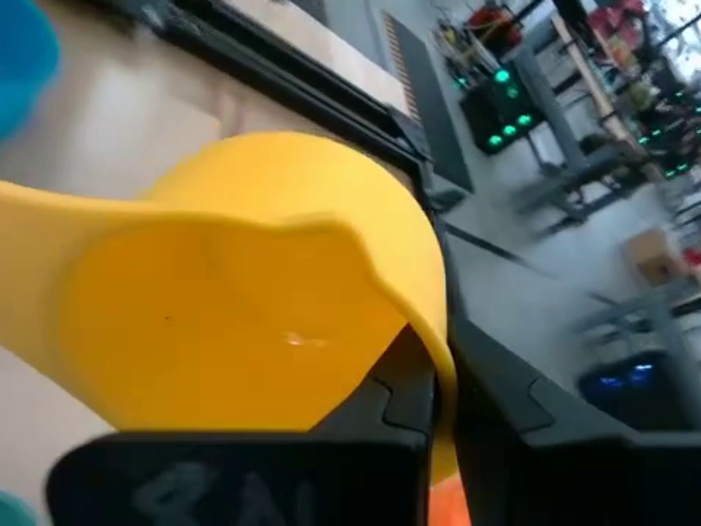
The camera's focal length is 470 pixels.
Question: quick check: point (636,180) or point (489,437) closer to cam?
Answer: point (489,437)

Question: What's the depth to point (530,103) in millimeters? A rough figure will do. Spell it out.
Answer: three thousand one hundred fifty-two millimetres

Question: How far does point (545,428) lie from the point of view of this shot in millimeters? A rough figure will do. Spell it out.
Answer: fifty-eight millimetres

Question: Is point (418,200) located more distant from the camera compared to point (525,73)?
Answer: no

Question: Range to point (130,177) in millimeters? A rough figure will do. Spell it out.
Answer: three hundred ten millimetres

